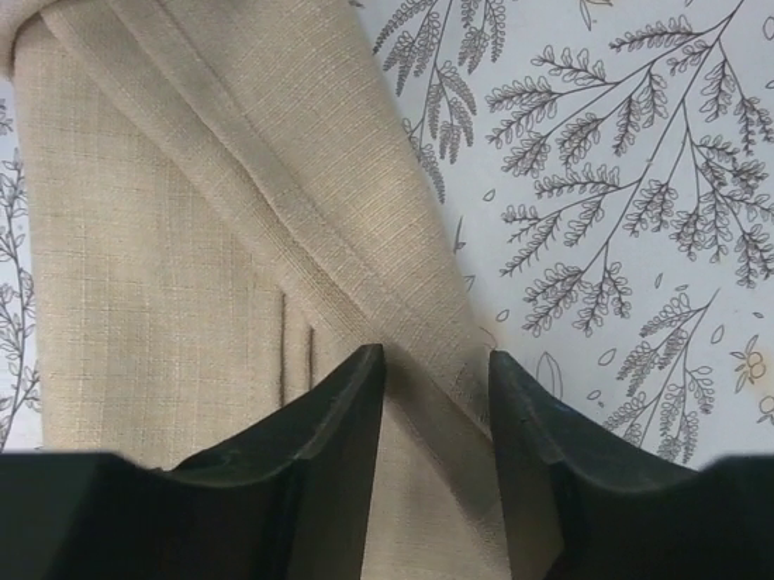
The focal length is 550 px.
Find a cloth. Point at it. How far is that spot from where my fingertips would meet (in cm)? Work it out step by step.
Where the fingertips would meet: at (434, 361), depth ≈ 14.9 cm
Cloth: at (235, 225), depth ≈ 15.7 cm
Forward = object depth − fingertip depth = 15.7 − 14.9 = 0.8 cm
Right of the fingertips ≈ -5.7 cm
Down from the fingertips ≈ -3.8 cm
Distance = √(forward² + right² + down²) = √(0.8² + (-5.7)² + (-3.8)²) = 6.9 cm
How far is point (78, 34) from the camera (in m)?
0.148
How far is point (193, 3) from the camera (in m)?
0.151
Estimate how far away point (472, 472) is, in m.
0.171
